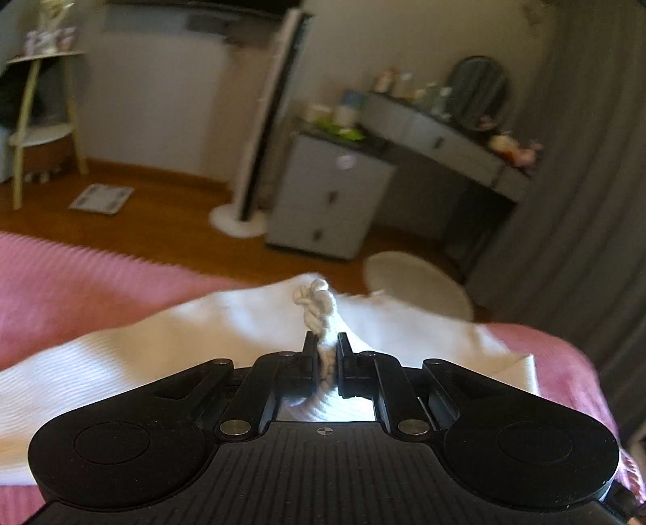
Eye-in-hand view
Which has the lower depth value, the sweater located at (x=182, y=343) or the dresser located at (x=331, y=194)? the sweater
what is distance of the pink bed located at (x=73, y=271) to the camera ~24.1 centimeters
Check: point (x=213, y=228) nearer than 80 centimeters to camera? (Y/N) N
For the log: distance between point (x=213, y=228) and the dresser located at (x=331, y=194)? ~53.6 centimeters
